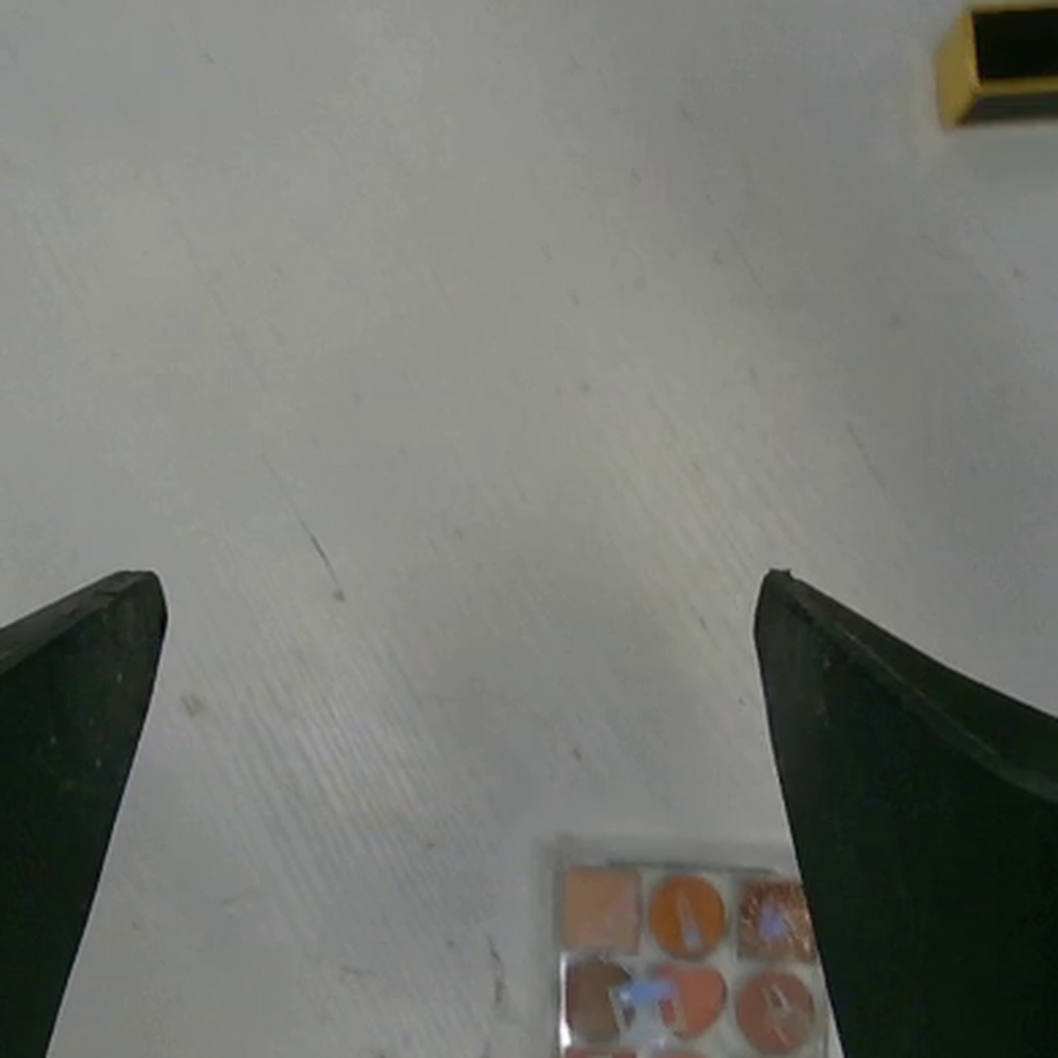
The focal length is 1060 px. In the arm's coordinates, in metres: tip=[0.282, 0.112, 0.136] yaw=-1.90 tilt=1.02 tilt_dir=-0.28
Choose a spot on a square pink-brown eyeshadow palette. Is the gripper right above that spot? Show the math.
Square pink-brown eyeshadow palette: at (691, 964)
Spot straight below the gripper: (511, 608)
Error right in the image ≈ 0.044 m
Error up in the image ≈ -0.086 m
Image right, in the arm's axes = (cos(yaw), sin(yaw)) = (cos(-1.90), sin(-1.90)) = (-0.323, -0.946)
Image up, in the arm's axes = (-sin(yaw), cos(yaw)) = (0.946, -0.323)
Move = error right × image right + error up × image up = 0.044 × (-0.323, -0.946) + (-0.086) × (0.946, -0.323) = (-0.096, -0.014) m
Goal = tip + move = (0.282, 0.112) + (-0.096, -0.014) = (0.186, 0.098) m
Distance to move = √((-0.096)² + (-0.014)²) = 0.097 m
Lined up (within 0.02 m)? 0.097 ≥ 0.02, so no
